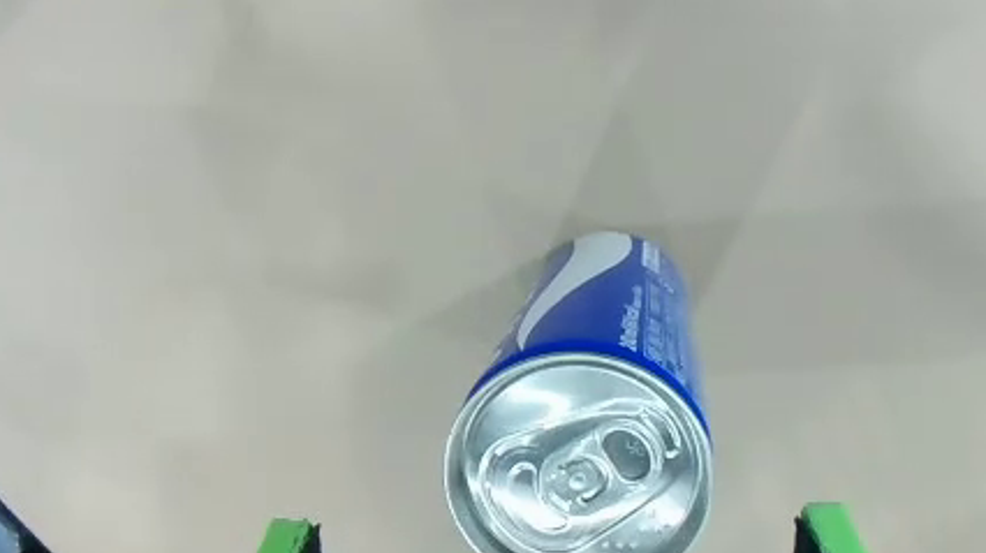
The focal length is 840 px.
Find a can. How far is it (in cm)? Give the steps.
Pixel: (582, 424)
Opposite edges: (448, 440), (696, 396)
Size in pixels = sqrt((696 - 448)^2 + (440 - 396)^2) = 252 px
Real size: about 4.7 cm
Distance from the camera = focal length * real size / size in pixels = 840 * 4.7 / 252 = 15.7 cm
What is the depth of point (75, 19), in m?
0.275
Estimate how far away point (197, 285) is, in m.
0.295
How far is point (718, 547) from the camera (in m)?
0.300
